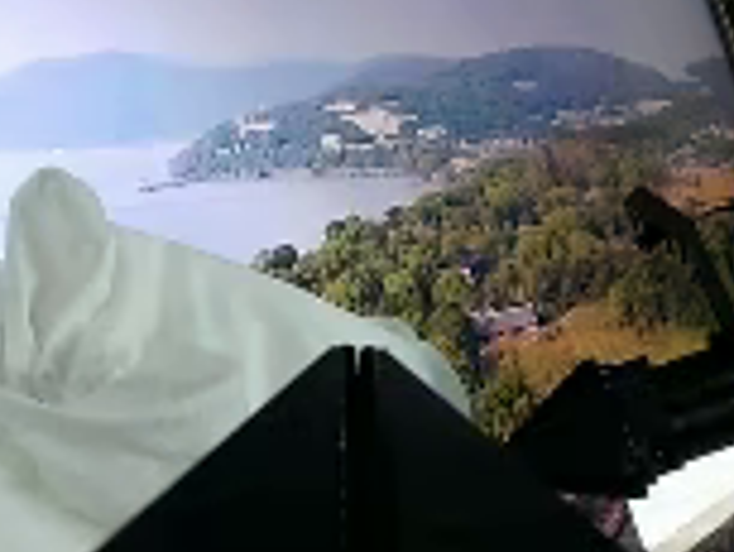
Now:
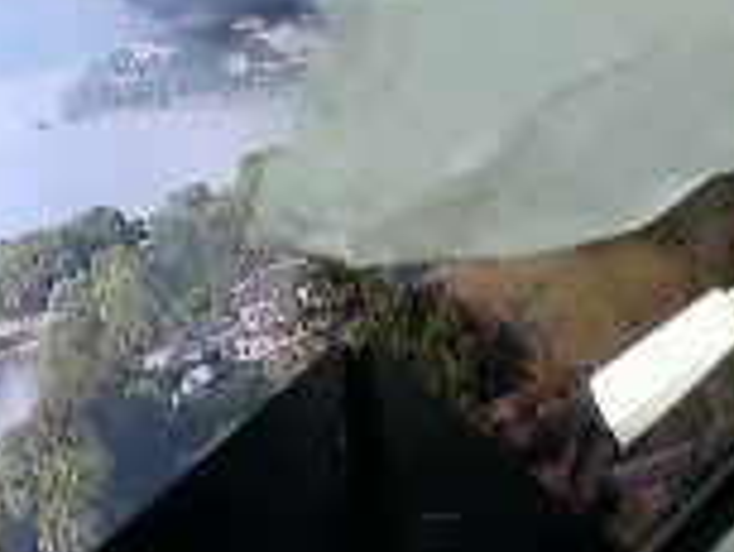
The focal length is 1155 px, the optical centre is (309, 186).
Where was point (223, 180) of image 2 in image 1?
[311, 245]
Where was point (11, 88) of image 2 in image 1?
[127, 152]
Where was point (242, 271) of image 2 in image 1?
hidden
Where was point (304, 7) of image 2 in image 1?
[391, 94]
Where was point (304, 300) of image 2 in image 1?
hidden
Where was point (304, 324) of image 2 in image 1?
hidden
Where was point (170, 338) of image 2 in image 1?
hidden
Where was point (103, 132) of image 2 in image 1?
[206, 198]
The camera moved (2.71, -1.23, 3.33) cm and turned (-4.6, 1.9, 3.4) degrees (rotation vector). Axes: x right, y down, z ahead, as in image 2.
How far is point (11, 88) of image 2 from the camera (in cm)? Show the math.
In image 1: (127, 152)
Lens distortion: small
Without the rotation = (127, 152) rotated by (4.6, -1.9, -3.4) degrees = (82, 70)
Disparity in x = 82 − 11 = 71 px
Pixels from centre = 82 − 309 = -227 px
Depth = (focal length × move right − pixels from centre × move ahead) / disparity = (1155 × 2.71 − (-227) × 3.33) / 71 = (3130.05 − (-755.91)) / 71 = 3885.96 / 71 = 54.7 cm
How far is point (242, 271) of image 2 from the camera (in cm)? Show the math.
In image 1: hidden, so can't triangulate
Depth ≈ 61.3 cm
